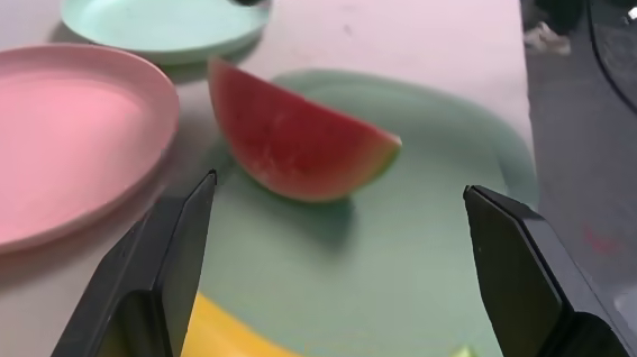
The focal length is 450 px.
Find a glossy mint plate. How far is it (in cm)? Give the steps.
Position in the image: (165, 12)
Endpoints: (62, 12), (267, 12)
Size in pixels = 267 - 62 = 205 px
Actual size ≈ 18.0 cm
Depth = focal length × actual size / size in pixels = 450 × 18.0 / 205 = 39.5 cm
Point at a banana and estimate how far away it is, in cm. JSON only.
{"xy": [223, 349], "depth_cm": 17.3}
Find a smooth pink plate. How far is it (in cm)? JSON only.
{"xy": [58, 128], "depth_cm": 30.3}
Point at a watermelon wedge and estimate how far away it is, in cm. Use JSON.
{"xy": [310, 153], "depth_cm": 24.1}
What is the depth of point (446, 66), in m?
0.405
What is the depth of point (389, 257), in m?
0.252
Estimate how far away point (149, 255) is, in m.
0.087
